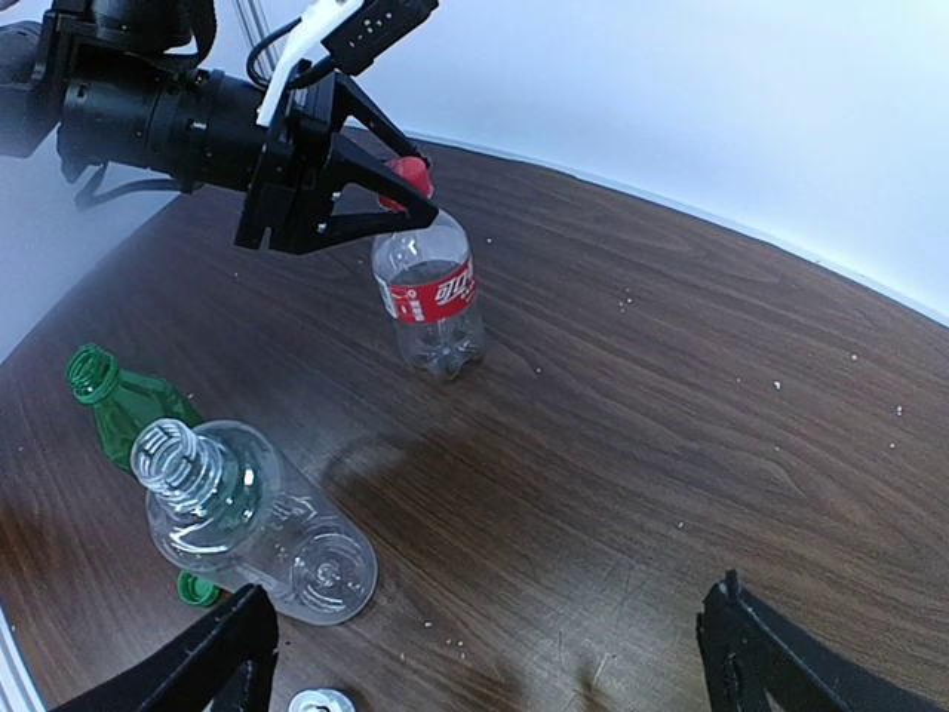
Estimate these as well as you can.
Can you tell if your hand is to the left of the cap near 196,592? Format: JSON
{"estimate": false}
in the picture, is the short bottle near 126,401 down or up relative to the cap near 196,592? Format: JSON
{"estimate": "up"}
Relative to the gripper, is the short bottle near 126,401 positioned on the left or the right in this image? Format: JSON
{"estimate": "left"}
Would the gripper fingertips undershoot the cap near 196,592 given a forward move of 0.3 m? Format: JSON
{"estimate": false}
